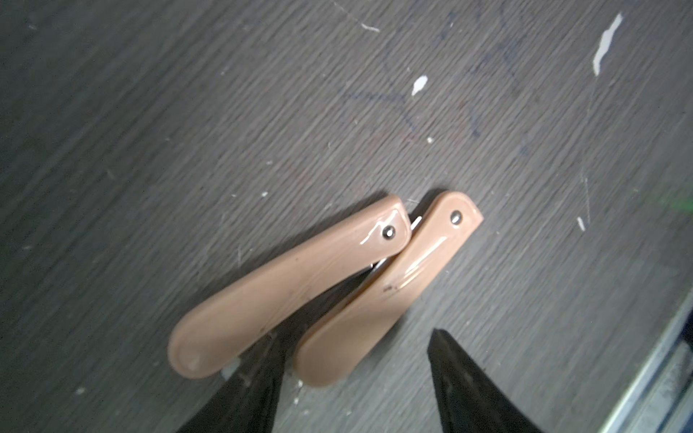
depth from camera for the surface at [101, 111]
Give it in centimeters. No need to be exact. Its depth is about 8 cm.
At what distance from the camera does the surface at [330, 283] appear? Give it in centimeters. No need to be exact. The camera is 9 cm from the surface at [330, 283].
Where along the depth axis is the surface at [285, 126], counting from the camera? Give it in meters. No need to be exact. Depth: 0.09 m.
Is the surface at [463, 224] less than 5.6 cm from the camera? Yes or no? no
